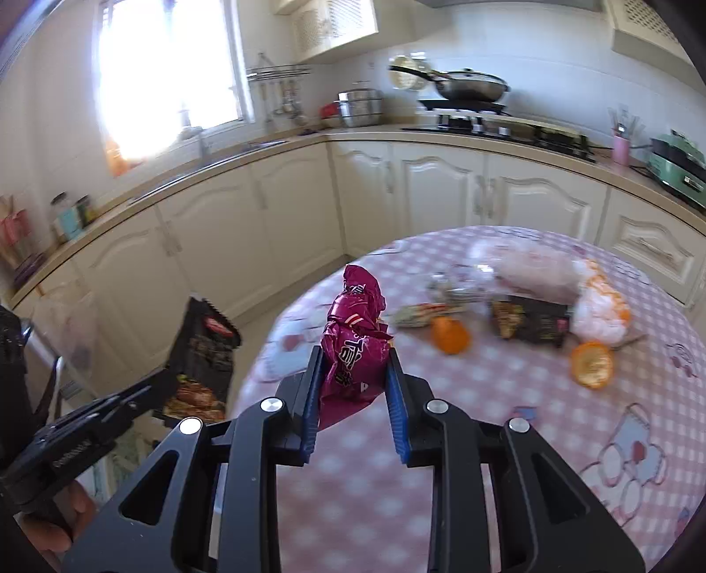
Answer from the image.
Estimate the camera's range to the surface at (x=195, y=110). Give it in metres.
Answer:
Approx. 1.254 metres
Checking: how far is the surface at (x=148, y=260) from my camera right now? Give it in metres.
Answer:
Approx. 0.874 metres
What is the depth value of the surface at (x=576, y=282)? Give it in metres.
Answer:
Approx. 0.204 metres
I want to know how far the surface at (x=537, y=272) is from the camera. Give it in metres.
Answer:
Approx. 0.217 metres
